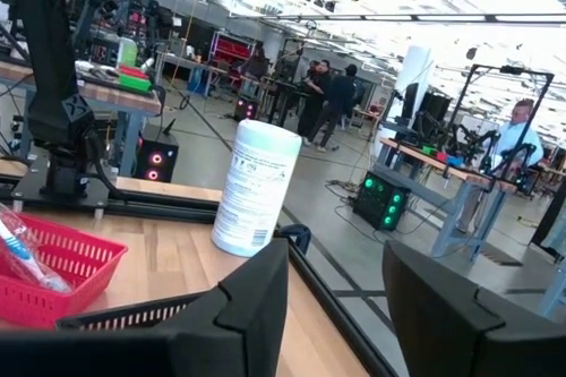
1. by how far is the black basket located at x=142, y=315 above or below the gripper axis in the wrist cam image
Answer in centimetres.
That's 18.1 cm down, gripper frame.
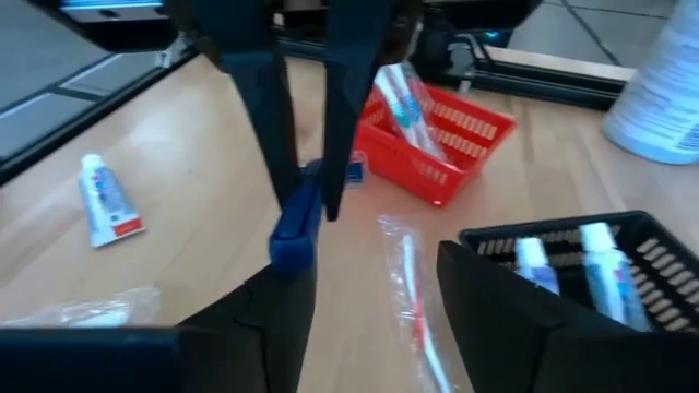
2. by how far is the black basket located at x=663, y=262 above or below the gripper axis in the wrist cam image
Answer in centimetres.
That's 7.5 cm down, gripper frame.
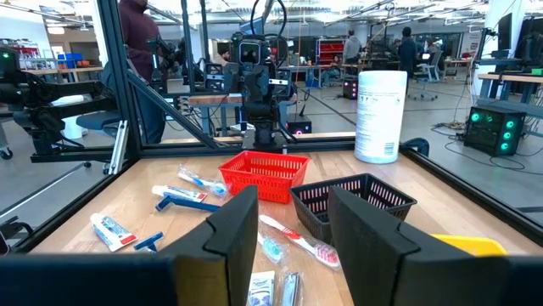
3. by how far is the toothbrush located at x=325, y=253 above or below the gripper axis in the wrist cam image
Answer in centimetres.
That's 19.5 cm down, gripper frame.
